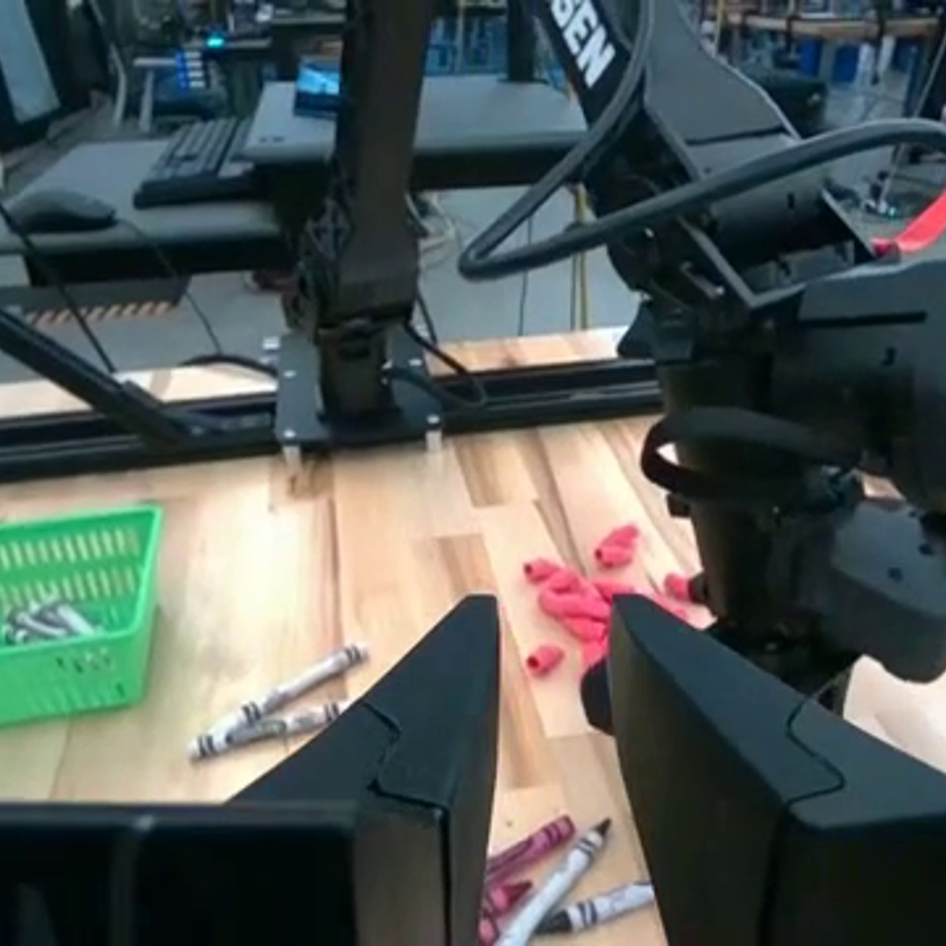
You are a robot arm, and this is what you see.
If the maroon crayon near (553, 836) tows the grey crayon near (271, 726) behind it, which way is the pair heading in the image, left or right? right
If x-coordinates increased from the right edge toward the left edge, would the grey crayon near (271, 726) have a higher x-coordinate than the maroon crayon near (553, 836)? yes
